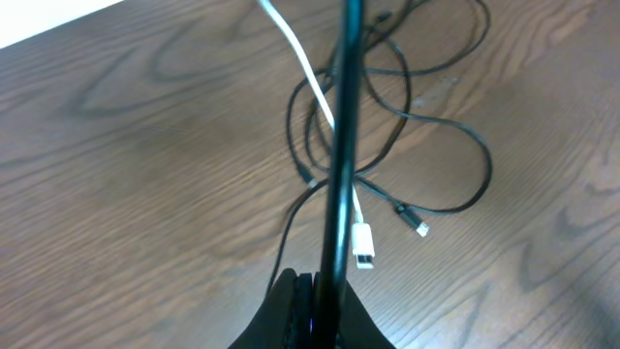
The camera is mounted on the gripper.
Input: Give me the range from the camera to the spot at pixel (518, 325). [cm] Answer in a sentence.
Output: The range from the camera to the spot at pixel (518, 325) is 36.4 cm.
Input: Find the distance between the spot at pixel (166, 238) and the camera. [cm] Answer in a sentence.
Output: From where the picture was taken, the spot at pixel (166, 238) is about 32.4 cm away.
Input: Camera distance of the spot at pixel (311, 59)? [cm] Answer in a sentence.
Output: The camera's distance to the spot at pixel (311, 59) comes out to 40.4 cm.
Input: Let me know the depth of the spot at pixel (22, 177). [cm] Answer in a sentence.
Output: In this image, the depth of the spot at pixel (22, 177) is roughly 31.6 cm.
